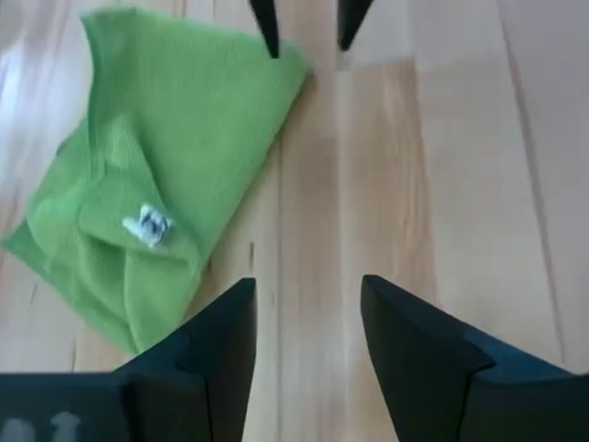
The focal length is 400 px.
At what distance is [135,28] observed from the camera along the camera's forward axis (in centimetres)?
24.9

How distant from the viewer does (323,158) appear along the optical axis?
0.725 ft

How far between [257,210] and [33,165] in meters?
0.205

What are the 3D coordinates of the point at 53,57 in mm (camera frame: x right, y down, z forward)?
(-212, -144, 335)

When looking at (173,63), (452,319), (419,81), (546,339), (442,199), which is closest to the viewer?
(452,319)

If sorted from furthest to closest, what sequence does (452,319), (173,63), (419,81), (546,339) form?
(173,63) → (419,81) → (546,339) → (452,319)

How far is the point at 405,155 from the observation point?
0.677 feet

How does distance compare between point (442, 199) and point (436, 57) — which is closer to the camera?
point (442, 199)

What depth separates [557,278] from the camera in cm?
17.0

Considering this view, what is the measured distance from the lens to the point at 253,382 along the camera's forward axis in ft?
0.648

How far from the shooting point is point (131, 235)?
20.5cm

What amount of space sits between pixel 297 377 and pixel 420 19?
203mm

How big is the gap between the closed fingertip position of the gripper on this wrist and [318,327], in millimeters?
92

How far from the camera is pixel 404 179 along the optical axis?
20.3 cm

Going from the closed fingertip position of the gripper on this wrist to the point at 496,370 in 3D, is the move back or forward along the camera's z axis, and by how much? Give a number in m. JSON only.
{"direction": "back", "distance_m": 0.050}

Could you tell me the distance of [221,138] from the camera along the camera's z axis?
0.232 metres

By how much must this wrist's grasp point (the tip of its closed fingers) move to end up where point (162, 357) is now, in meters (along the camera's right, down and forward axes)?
(-0.024, 0.001, -0.048)

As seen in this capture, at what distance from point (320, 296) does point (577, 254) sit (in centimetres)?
11.0

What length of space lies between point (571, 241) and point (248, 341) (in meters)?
0.153

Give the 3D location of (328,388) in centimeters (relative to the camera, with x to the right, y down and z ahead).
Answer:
(1.6, 7.8, 18.6)

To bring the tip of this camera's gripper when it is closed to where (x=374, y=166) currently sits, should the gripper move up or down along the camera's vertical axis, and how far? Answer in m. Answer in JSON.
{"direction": "up", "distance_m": 0.049}

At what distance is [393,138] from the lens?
21.1 cm

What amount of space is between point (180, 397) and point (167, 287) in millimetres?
177

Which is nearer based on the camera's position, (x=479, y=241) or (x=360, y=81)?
(x=479, y=241)

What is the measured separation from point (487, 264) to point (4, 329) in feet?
1.005

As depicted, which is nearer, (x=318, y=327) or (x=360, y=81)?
(x=318, y=327)

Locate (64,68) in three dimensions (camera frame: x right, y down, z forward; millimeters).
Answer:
(-196, -130, 325)
